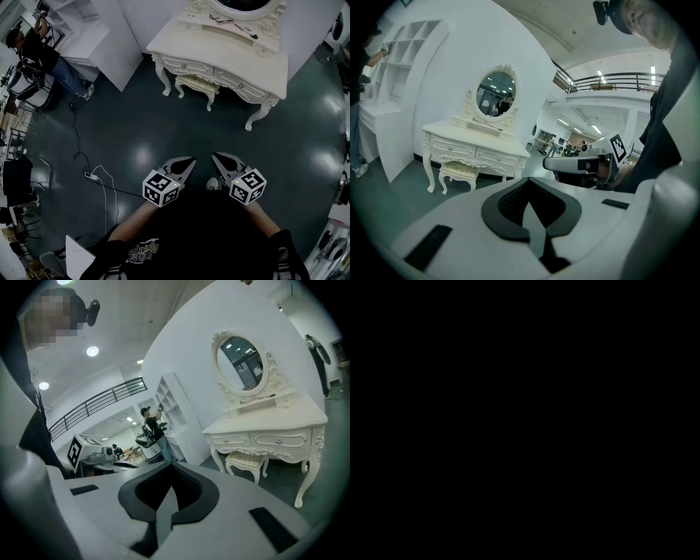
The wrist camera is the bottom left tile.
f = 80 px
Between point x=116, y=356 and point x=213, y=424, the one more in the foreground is point x=213, y=424.
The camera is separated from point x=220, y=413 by 105 centimeters.
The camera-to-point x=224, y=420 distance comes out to 85 centimeters.
